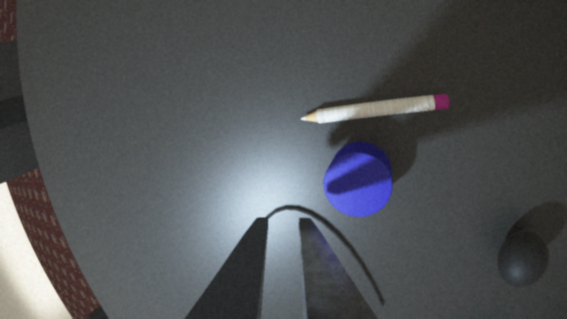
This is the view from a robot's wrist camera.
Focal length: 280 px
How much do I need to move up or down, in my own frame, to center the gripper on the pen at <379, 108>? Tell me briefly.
Nudge it 0.062 meters up.
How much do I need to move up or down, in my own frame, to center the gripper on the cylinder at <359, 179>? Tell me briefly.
Nudge it 0.022 meters up.
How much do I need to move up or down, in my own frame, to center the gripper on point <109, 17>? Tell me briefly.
Nudge it 0.145 meters up.
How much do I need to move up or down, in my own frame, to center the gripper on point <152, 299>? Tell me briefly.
Nudge it 0.228 meters down.
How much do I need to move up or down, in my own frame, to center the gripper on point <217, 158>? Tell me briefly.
Nudge it 0.011 meters up.
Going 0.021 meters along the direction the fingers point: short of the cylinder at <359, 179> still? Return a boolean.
false
